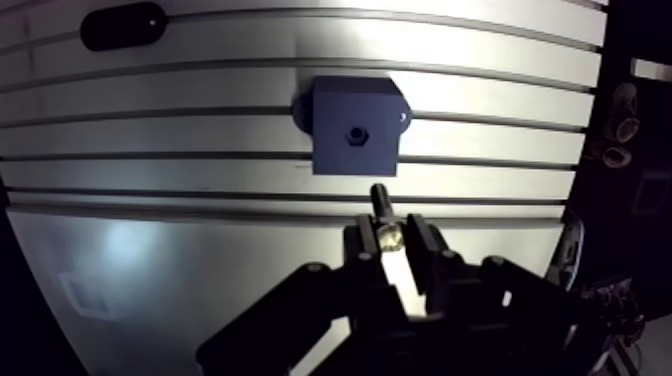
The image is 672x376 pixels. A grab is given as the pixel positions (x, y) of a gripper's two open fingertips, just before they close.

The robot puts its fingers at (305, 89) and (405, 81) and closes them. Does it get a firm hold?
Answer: Yes

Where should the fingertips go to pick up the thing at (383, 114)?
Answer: [[304, 122], [403, 126]]

